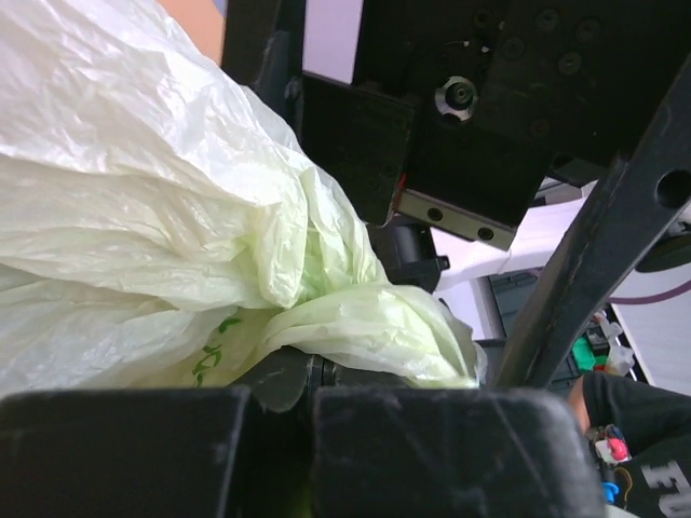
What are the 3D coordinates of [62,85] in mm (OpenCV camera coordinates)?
(-43, -27, 62)

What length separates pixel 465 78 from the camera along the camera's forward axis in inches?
5.40

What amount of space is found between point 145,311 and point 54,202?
29 millimetres

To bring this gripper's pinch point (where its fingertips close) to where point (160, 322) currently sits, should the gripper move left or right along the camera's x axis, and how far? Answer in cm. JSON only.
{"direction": "left", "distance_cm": 3.4}

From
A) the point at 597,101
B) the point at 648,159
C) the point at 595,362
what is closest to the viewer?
the point at 648,159

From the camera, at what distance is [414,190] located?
165 millimetres

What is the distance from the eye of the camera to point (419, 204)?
166 millimetres

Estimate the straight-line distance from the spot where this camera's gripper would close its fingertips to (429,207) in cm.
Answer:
5.6

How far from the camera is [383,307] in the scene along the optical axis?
0.10 m

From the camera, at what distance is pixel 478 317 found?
226.7 centimetres

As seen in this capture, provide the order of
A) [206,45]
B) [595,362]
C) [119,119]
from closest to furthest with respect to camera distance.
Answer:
[119,119], [206,45], [595,362]

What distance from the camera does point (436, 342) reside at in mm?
104

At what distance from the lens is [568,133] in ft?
0.40

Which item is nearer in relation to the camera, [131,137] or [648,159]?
[131,137]

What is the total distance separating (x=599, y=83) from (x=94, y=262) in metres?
0.13

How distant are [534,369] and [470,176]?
80 mm

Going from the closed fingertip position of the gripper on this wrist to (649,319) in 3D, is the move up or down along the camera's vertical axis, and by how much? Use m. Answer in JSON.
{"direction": "down", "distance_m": 0.240}

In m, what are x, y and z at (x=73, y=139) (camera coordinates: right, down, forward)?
(-0.042, -0.019, 0.065)

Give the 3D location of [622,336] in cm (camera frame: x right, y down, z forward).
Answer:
(127.8, 33.2, 195.1)

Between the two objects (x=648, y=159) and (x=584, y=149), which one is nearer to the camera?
(x=648, y=159)

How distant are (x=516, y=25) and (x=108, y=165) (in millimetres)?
105

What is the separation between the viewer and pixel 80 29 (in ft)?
0.20

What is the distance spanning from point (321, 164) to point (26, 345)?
0.11 metres

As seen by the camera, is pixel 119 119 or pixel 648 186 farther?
pixel 648 186

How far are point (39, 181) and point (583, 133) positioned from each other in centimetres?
13.1

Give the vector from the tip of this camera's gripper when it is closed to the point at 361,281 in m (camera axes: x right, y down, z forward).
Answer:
(0.009, -0.012, -0.040)

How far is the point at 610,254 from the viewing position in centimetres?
9.8
